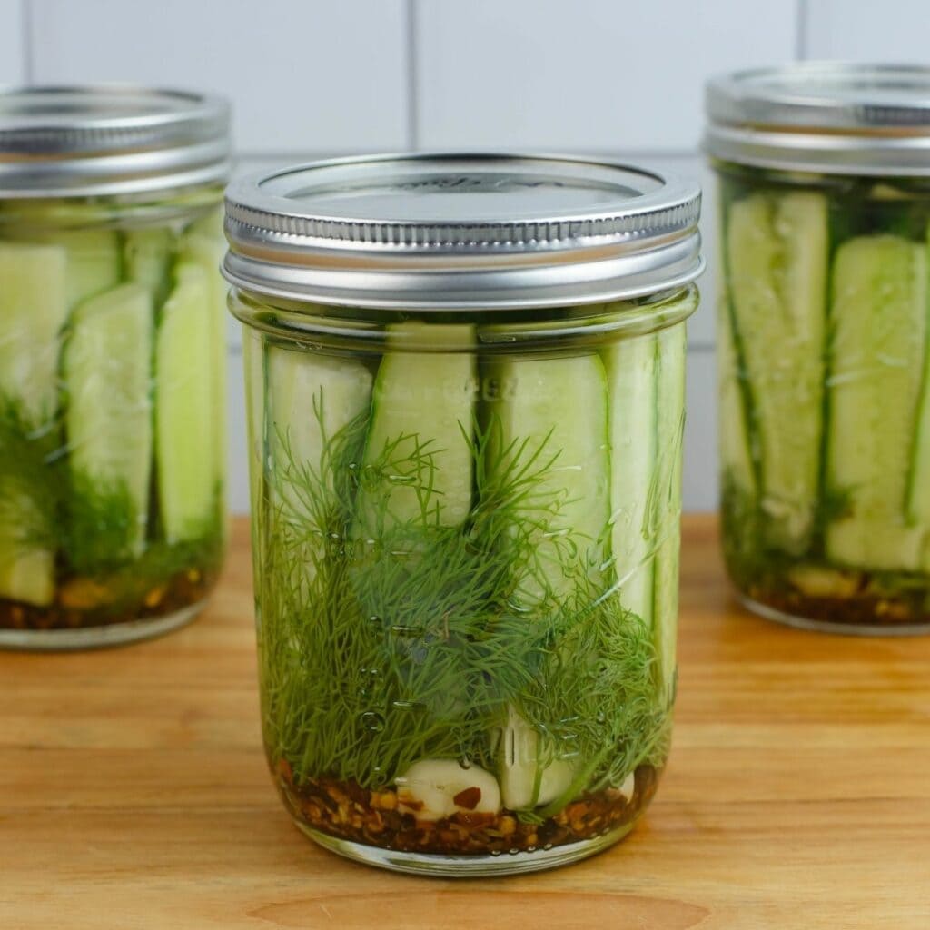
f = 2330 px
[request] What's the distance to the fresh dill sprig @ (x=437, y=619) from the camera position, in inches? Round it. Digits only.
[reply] 17
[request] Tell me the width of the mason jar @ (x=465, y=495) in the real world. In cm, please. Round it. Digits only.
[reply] 8
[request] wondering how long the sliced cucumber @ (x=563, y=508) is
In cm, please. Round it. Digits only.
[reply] 8
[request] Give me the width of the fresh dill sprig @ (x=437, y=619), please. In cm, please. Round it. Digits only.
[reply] 7
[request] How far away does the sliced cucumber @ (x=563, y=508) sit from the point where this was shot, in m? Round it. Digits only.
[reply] 0.44
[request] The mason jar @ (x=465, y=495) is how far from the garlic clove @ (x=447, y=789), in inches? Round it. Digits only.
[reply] 2
